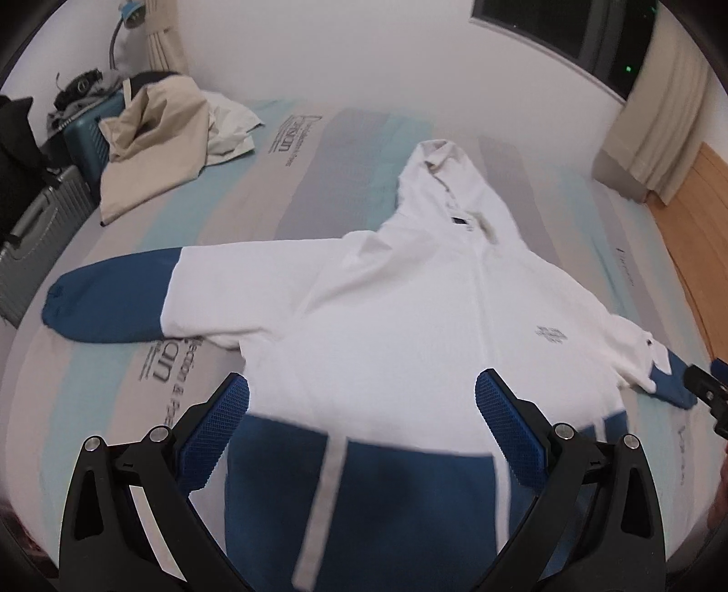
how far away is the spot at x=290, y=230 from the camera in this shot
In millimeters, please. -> 454 millimeters
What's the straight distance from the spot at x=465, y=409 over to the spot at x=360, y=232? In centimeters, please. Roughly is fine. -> 28 centimeters
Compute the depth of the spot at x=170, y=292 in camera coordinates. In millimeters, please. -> 323 millimeters
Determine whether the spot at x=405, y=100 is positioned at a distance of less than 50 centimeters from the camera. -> No
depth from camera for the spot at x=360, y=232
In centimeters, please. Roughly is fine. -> 40 centimeters
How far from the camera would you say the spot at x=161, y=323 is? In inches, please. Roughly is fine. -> 12 inches
